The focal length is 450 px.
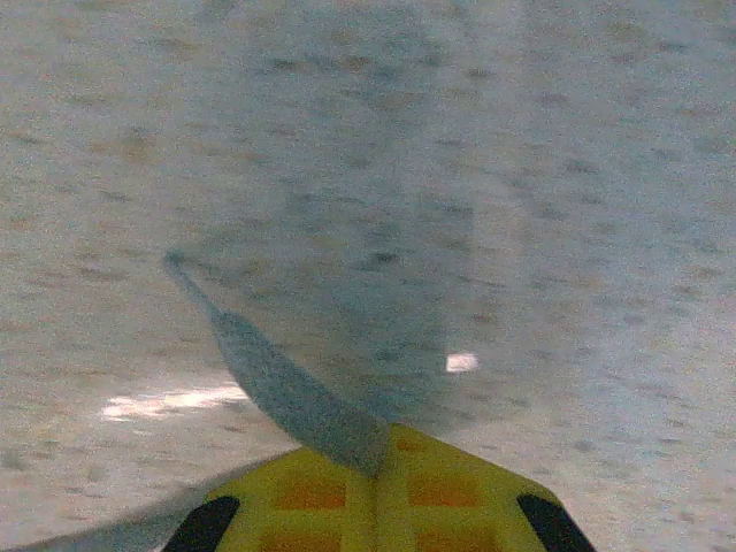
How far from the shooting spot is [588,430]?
100mm

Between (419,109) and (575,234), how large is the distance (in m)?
0.036

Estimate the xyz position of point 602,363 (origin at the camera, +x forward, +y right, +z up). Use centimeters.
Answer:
(9.3, 4.8, -1.7)

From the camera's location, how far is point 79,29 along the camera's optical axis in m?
0.064

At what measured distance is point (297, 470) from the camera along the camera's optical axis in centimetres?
7.2

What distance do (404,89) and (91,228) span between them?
0.057 m

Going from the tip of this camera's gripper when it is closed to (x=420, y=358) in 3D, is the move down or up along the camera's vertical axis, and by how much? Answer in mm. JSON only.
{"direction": "up", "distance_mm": 19}

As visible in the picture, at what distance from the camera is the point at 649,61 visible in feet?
0.234

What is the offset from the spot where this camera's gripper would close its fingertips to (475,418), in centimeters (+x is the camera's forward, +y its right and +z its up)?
(0.3, 2.1, 0.5)

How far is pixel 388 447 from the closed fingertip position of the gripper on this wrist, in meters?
0.015

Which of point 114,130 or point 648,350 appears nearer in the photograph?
point 114,130

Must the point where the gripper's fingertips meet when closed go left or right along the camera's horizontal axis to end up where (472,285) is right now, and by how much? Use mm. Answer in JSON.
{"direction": "right", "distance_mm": 18}

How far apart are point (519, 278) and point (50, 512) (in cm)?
11.2

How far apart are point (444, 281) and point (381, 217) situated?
0.67 inches

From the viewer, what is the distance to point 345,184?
76 millimetres

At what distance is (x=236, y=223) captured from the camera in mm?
77

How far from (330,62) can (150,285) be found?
0.049 meters

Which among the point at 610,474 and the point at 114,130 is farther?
the point at 610,474

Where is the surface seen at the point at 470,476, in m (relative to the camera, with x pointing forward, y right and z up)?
(0.070, 0.016, -0.030)

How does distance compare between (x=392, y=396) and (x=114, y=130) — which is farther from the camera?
(x=392, y=396)

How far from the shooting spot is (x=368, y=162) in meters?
0.074

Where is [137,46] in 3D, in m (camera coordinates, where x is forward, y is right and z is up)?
(0.066, -0.034, 0.035)

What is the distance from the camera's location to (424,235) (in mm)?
80

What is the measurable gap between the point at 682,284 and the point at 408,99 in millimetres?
65

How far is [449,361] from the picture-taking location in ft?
0.297
